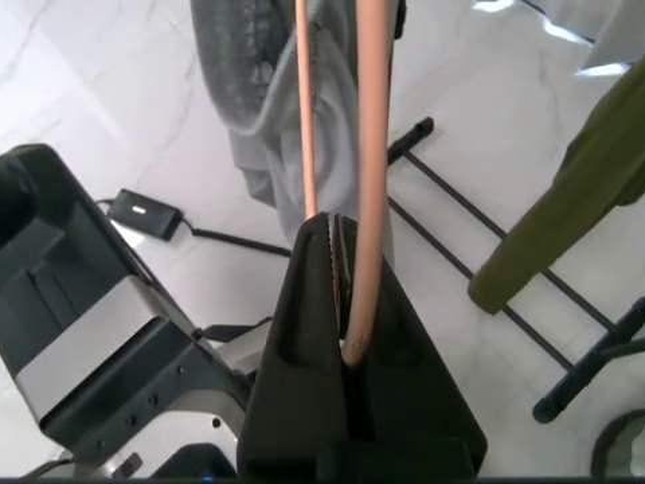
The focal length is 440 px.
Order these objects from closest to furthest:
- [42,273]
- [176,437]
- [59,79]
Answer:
[176,437], [42,273], [59,79]

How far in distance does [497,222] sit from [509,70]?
51.2cm

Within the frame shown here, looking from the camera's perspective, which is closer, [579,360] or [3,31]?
[579,360]

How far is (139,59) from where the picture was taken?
4.814 ft

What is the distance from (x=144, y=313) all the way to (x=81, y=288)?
2.93 inches

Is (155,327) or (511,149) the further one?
(511,149)

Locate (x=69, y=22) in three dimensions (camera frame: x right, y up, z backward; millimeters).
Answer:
(-946, 822, -1555)

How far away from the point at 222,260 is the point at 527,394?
814 mm

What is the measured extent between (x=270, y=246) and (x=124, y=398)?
0.828 m

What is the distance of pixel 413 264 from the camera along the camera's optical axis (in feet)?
3.765

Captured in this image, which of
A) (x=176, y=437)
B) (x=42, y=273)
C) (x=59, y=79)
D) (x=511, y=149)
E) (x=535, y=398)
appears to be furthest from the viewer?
(x=59, y=79)

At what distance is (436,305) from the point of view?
110.3 cm

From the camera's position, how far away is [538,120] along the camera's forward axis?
1.279m

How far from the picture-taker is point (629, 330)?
1.023 metres

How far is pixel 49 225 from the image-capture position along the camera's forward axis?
1.347 feet

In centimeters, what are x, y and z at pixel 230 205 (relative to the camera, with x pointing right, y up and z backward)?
(-26.6, 10.6, -124.1)

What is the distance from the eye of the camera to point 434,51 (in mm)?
1404

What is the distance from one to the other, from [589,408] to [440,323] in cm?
35.9

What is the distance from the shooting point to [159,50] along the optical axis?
1479 mm

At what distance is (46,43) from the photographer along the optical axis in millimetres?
1523

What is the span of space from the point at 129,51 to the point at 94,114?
277mm

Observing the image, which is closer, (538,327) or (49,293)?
(49,293)

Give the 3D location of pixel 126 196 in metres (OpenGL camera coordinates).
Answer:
(-0.560, 0.129, -1.213)
